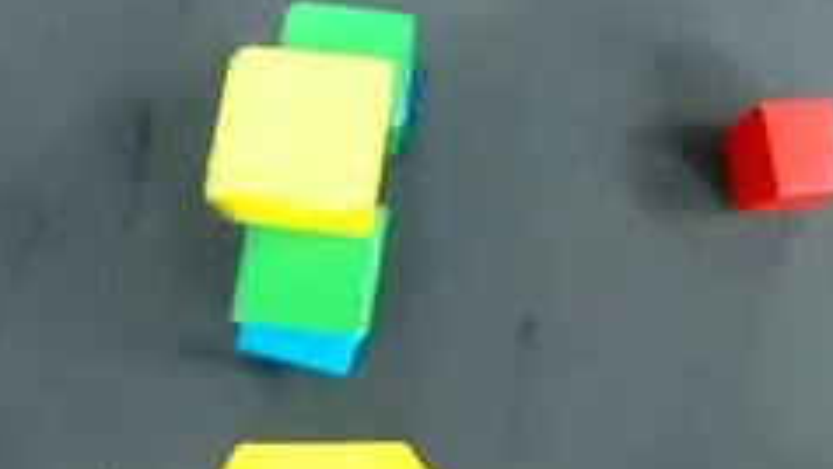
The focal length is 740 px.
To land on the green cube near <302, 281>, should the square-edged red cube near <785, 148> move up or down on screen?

down

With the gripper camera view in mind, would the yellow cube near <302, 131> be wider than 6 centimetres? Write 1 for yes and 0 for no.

0

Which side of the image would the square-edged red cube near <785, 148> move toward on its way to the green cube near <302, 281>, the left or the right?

left

